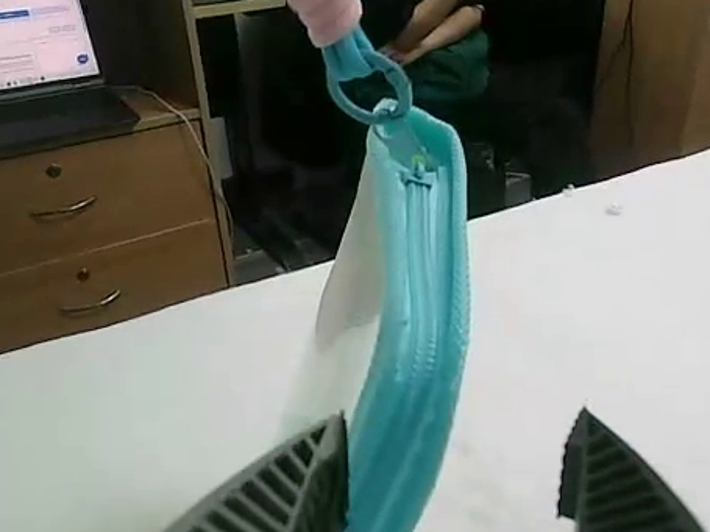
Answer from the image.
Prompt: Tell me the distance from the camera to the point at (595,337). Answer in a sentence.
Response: I'd say 42.2 centimeters.

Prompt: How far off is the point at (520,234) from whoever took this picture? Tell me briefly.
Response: 54.7 centimeters or so.

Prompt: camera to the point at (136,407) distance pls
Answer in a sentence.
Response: I'd say 39.4 centimeters.

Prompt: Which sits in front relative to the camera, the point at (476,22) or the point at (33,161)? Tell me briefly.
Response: The point at (33,161), I think.

